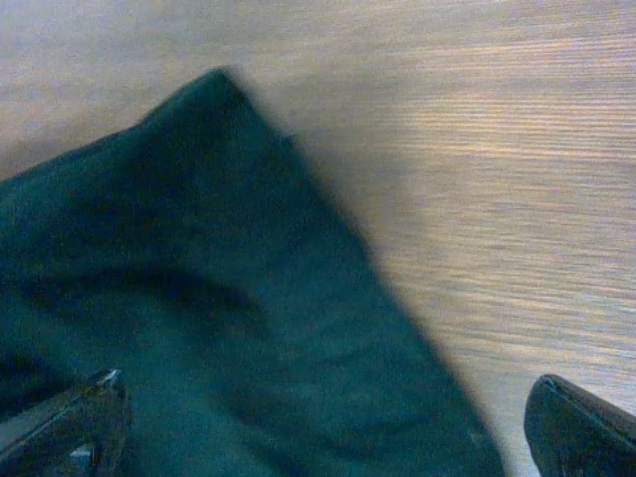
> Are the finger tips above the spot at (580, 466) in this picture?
yes
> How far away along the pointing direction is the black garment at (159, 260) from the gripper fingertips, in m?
0.154 metres
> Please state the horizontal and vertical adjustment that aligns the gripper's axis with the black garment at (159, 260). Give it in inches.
4.0 inches left, then 1.9 inches down
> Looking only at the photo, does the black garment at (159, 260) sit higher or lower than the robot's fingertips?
higher
